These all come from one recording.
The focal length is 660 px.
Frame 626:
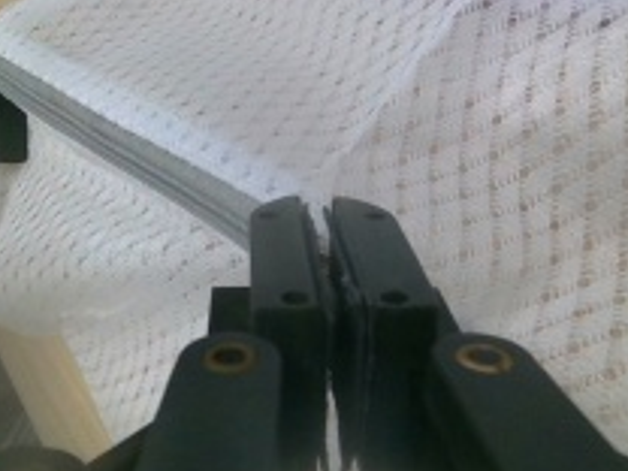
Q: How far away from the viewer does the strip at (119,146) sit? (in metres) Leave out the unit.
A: 0.163
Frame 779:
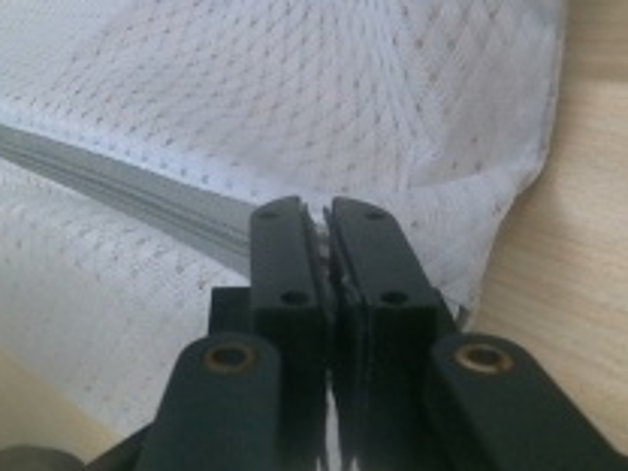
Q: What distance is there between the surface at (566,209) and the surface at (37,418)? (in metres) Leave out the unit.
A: 0.212
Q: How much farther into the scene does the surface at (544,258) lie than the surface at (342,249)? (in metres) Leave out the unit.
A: 0.058
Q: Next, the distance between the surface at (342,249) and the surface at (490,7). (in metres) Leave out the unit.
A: 0.088
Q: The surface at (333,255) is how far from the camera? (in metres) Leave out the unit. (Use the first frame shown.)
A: 0.093
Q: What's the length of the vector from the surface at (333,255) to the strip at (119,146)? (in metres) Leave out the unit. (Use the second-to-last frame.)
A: 0.091
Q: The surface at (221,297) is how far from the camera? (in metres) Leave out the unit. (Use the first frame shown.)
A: 0.090
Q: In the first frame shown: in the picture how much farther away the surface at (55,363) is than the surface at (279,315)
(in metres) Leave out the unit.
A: 0.199
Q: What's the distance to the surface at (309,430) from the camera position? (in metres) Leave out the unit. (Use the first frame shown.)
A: 0.079
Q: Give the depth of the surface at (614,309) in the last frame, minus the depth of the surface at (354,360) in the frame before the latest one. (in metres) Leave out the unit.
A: 0.060
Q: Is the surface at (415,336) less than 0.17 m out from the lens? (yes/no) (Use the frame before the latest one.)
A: Yes
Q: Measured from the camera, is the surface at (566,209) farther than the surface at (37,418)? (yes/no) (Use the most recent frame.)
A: No
